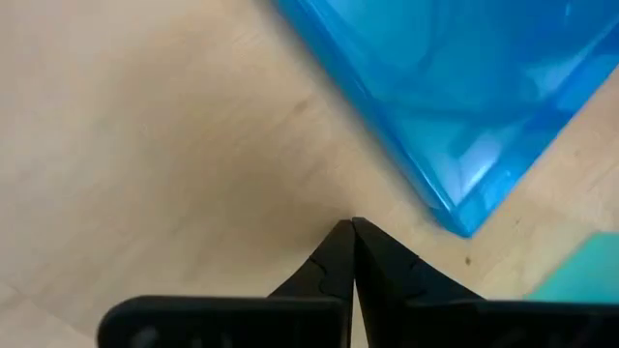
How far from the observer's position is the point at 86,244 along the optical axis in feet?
0.275

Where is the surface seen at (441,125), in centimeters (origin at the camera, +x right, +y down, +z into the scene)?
(4.9, -2.0, 11.9)

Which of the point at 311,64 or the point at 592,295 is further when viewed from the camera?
the point at 592,295

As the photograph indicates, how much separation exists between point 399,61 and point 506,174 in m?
0.073

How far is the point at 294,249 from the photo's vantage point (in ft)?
0.352

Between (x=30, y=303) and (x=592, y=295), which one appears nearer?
(x=30, y=303)

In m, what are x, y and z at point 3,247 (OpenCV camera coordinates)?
(-0.077, 0.018, 0.077)

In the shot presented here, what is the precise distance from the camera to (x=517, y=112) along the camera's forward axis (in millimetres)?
131

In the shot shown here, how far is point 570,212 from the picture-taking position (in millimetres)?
161

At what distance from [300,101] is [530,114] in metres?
0.105

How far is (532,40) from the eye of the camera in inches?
5.02

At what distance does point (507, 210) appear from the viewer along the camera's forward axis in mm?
143

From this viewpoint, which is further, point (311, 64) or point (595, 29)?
point (595, 29)

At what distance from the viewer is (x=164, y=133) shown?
0.086 meters

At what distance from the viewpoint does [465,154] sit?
0.126 metres

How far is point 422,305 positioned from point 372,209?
66mm

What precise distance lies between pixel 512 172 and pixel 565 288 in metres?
0.089

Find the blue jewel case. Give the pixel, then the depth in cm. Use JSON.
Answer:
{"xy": [464, 88], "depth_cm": 12.0}
